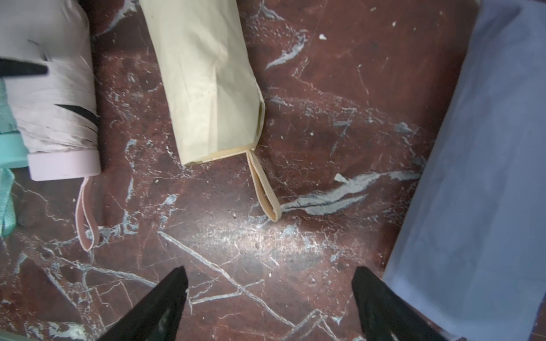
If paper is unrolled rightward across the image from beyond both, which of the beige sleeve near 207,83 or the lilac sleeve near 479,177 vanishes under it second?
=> the lilac sleeve
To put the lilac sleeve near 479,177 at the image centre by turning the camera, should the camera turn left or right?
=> right
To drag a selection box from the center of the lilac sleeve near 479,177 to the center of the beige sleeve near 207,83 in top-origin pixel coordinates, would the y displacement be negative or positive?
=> negative
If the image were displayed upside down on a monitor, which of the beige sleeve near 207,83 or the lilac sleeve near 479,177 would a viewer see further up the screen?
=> the lilac sleeve
